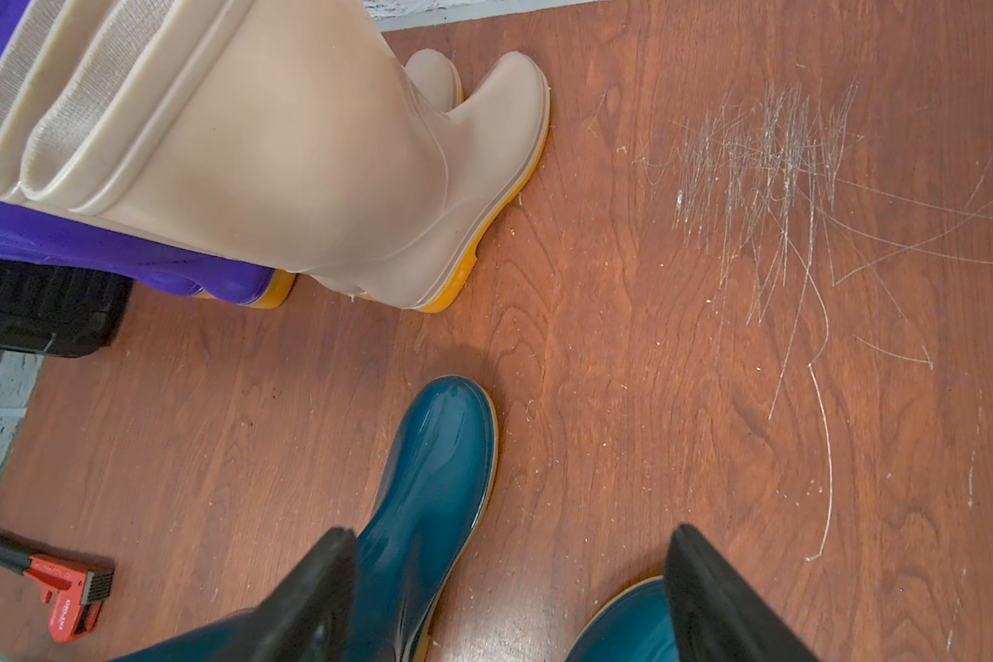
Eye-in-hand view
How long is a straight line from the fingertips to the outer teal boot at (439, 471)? 23 cm
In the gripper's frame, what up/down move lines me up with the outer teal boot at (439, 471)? 15 cm down
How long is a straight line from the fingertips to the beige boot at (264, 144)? 20 cm
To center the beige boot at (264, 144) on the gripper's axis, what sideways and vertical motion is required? 12 cm left, 6 cm up
